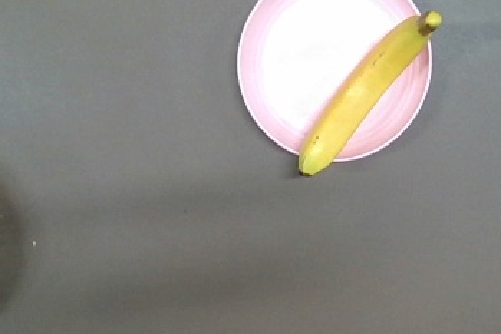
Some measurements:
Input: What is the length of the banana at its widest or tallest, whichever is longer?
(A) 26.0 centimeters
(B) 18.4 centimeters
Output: (B) 18.4 centimeters
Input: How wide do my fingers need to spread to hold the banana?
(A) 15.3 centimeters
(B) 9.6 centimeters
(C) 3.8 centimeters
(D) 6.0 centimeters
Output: (C) 3.8 centimeters
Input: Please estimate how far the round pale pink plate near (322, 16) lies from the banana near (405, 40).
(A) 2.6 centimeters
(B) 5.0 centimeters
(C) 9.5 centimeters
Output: (C) 9.5 centimeters
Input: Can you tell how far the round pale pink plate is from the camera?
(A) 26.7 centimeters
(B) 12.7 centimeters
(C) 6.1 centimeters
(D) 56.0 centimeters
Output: (D) 56.0 centimeters
